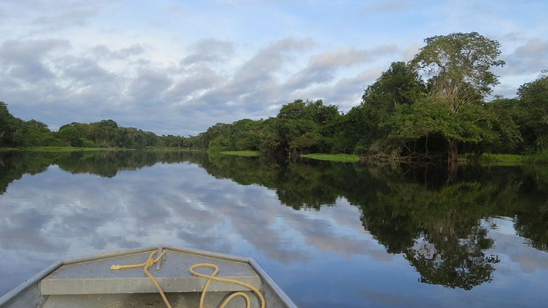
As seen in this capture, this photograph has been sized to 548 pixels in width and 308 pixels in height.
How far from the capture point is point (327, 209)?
1061cm

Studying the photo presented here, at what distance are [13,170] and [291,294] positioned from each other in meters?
21.2

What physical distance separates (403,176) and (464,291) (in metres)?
16.6

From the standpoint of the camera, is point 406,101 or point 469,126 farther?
point 406,101

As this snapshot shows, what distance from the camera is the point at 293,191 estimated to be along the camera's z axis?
47.0ft

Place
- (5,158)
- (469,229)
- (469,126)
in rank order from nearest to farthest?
(469,229) → (469,126) → (5,158)

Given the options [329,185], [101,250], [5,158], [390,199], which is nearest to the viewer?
[101,250]

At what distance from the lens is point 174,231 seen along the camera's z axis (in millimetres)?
7701

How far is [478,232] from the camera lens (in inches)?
311

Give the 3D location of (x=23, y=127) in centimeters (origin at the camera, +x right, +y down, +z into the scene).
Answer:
(-4090, -433, 6515)

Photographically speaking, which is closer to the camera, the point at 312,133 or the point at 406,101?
the point at 406,101

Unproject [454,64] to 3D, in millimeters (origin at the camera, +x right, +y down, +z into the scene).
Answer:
(13875, -6888, 30092)

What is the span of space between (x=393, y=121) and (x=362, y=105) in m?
12.2

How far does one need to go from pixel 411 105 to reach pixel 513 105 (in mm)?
10165

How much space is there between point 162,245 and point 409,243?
449cm

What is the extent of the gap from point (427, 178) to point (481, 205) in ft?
27.8

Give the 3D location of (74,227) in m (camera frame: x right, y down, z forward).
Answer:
(-3.94, 1.46, 7.85)

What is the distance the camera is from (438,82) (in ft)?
104

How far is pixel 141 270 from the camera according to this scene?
3.53 meters

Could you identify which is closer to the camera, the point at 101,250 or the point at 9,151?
the point at 101,250

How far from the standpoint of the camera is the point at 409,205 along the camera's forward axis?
35.8 feet

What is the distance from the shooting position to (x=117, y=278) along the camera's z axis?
3.26 m

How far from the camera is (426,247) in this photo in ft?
21.7
